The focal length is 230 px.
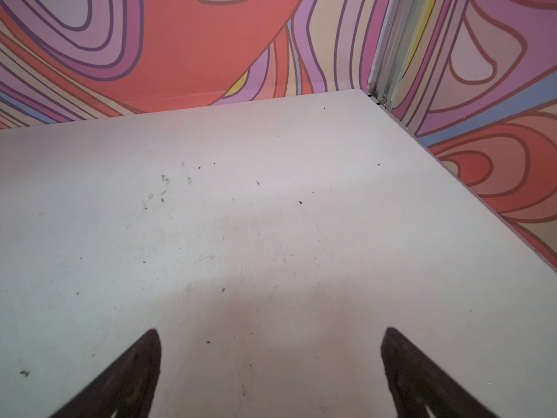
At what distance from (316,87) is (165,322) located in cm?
40.1

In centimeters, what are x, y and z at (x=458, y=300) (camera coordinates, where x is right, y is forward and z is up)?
(12.5, 17.0, -6.0)

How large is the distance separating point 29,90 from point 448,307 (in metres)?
0.553

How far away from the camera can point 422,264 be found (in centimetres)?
18.8

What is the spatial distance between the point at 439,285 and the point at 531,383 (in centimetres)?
6.0

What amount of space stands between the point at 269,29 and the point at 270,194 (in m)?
0.258

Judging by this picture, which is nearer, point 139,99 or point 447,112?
point 447,112

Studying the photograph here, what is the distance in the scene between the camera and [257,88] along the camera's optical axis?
39.3 cm

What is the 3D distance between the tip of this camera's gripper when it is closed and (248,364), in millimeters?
62

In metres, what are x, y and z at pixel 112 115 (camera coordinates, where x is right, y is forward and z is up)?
(-0.272, 0.368, 0.144)

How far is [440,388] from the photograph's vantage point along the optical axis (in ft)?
0.216

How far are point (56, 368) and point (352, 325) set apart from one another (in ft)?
0.613

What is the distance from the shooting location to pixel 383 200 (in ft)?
0.761

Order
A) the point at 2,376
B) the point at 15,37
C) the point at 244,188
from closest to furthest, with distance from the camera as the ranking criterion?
1. the point at 2,376
2. the point at 244,188
3. the point at 15,37

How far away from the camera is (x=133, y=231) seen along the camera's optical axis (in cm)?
20.3

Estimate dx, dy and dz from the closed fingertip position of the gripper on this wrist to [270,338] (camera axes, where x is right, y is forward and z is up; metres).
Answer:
(0.000, 0.056, -0.028)

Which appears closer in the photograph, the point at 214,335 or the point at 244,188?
the point at 214,335

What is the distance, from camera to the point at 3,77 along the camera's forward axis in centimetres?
30.6

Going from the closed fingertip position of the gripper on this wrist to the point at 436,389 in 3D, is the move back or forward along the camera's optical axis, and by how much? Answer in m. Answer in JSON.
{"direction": "back", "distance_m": 0.027}

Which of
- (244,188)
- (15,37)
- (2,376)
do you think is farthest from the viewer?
(15,37)

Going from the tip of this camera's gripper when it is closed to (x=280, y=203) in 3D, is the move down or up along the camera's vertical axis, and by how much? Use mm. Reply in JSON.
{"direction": "up", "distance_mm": 55}

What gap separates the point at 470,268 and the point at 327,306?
116mm

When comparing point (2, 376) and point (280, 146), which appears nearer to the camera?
point (2, 376)

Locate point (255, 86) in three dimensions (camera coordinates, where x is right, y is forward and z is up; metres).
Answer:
(-0.041, 0.390, 0.192)

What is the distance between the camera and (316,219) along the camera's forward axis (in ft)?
0.707

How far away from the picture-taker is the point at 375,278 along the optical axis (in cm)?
17.9

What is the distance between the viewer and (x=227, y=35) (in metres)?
0.336
